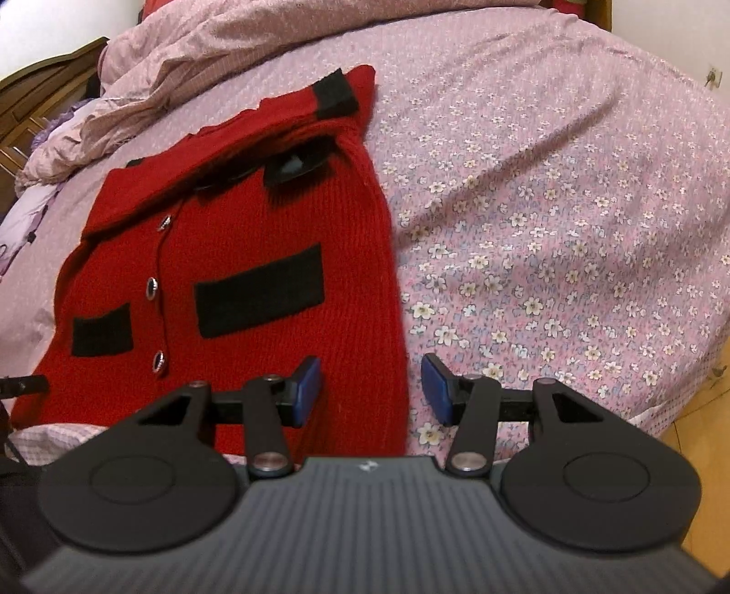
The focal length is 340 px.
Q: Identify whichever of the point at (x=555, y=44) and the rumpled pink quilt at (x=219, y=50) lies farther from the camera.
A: the rumpled pink quilt at (x=219, y=50)
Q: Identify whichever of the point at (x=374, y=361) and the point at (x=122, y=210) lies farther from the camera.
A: the point at (x=122, y=210)
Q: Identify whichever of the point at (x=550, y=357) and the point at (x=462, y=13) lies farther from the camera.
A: the point at (x=462, y=13)
